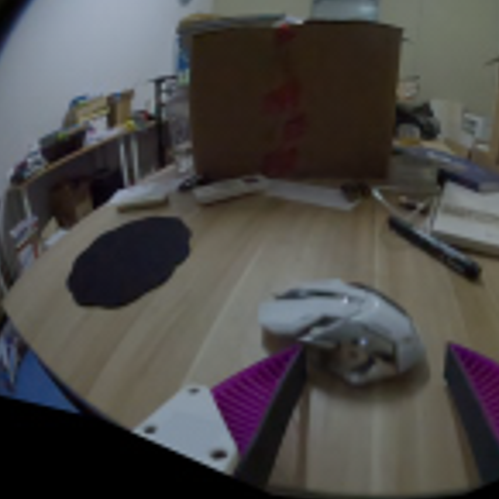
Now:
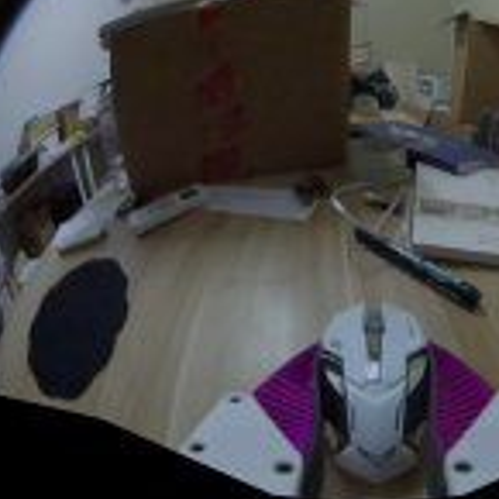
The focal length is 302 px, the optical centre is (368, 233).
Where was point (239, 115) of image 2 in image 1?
[301, 123]
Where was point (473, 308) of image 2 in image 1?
[474, 279]
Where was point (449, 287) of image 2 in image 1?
[455, 261]
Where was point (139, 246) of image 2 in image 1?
[202, 212]
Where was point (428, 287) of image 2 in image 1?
[440, 262]
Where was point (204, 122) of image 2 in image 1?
[270, 124]
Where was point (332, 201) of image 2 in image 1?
[371, 201]
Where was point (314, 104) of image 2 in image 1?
[365, 123]
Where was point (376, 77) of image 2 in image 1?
[422, 110]
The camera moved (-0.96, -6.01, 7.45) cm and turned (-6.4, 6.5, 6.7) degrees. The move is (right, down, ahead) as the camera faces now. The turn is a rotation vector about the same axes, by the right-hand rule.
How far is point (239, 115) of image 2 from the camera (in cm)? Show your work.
Same point in image 1: (301, 123)
Lens distortion: too large to triangulate
Estimated depth: about 41.0 cm
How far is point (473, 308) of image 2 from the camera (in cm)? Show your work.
Same point in image 1: (474, 279)
Lens distortion: too large to triangulate
Estimated depth: about 24.1 cm
